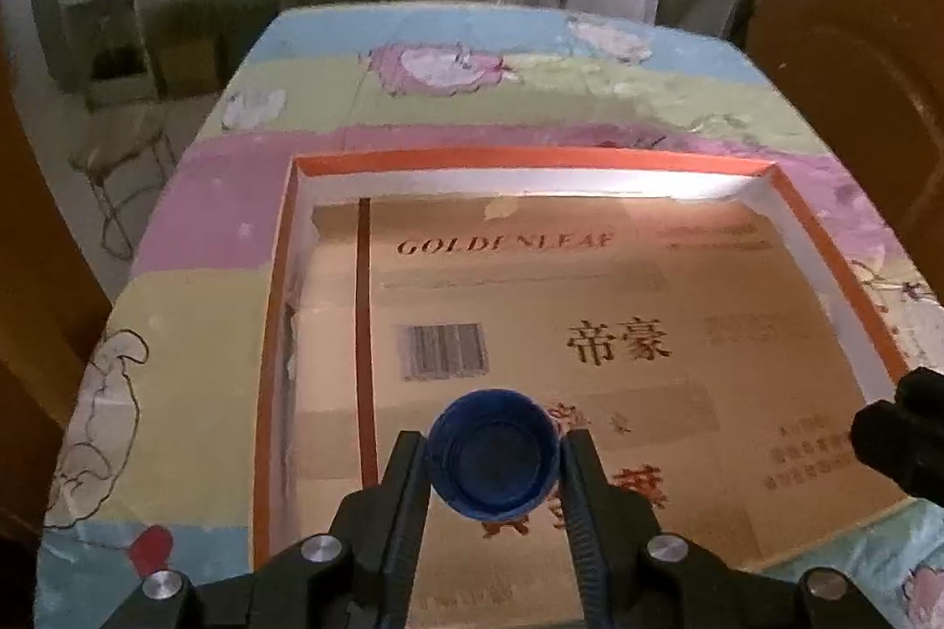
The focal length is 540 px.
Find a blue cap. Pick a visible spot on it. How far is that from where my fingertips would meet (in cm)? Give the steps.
Where the fingertips would meet: pixel (495, 447), depth ≈ 13.1 cm
Blue cap: pixel (495, 452), depth ≈ 11.5 cm
Ahead = object depth - fingertip depth = 11.5 - 13.1 = -1.6 cm
Right of the fingertips ≈ 0.0 cm
Down from the fingertips ≈ -0.3 cm
Straight-line distance = √(ahead² + right² + down²) = √((-1.6)² + 0.0² + (-0.3)²) = 1.6 cm
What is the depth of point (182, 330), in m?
0.219
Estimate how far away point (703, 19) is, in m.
1.256
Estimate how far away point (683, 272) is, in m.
0.275
